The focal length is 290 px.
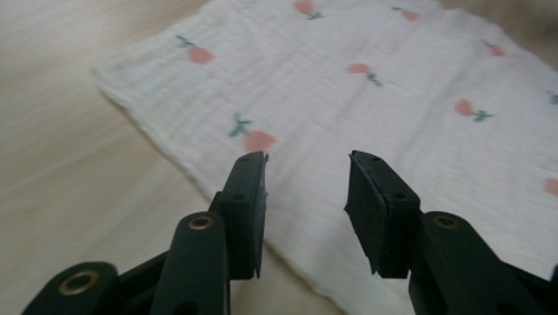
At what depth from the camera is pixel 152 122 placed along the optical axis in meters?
0.150

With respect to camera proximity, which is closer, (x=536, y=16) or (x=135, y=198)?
(x=135, y=198)

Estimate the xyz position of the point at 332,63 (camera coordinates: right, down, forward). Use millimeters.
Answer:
(37, -65, 199)

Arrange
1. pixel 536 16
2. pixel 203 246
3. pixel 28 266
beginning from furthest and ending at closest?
pixel 536 16 → pixel 28 266 → pixel 203 246

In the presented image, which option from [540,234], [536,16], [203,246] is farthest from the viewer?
[536,16]

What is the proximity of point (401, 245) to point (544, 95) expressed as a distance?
245 mm

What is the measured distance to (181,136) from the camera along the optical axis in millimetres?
149

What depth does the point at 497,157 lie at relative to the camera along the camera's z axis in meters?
0.181

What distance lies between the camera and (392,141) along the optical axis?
0.172 m

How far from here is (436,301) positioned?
6.2 centimetres

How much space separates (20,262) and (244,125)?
0.110m

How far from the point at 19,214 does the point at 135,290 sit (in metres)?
0.093

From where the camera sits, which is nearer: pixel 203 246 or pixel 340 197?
pixel 203 246

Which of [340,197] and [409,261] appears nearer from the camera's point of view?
[409,261]

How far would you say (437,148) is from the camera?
17.6 cm

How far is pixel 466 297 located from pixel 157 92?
0.529 feet

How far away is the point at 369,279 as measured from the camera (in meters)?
0.129

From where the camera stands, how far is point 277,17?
8.41 inches

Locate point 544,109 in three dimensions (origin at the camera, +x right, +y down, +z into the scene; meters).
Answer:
(0.200, -0.036, 0.216)

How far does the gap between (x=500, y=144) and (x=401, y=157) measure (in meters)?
0.078

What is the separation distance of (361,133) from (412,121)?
39mm

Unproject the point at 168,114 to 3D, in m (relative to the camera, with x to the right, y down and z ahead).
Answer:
(-0.059, -0.023, 0.154)

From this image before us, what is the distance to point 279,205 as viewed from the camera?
139 mm
